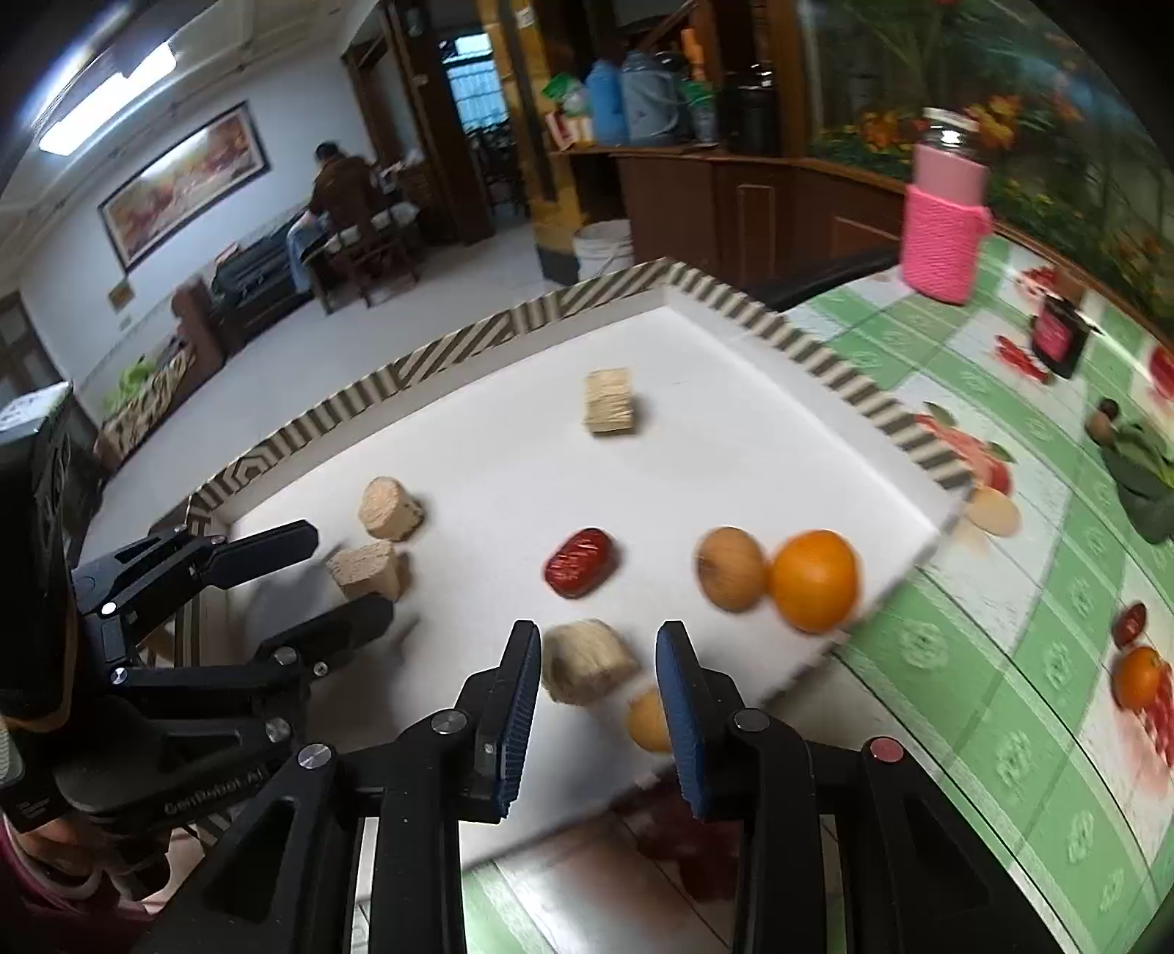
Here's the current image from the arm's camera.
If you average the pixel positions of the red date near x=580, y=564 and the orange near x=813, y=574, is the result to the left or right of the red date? Right.
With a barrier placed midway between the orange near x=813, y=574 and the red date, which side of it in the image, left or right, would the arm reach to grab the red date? Left.
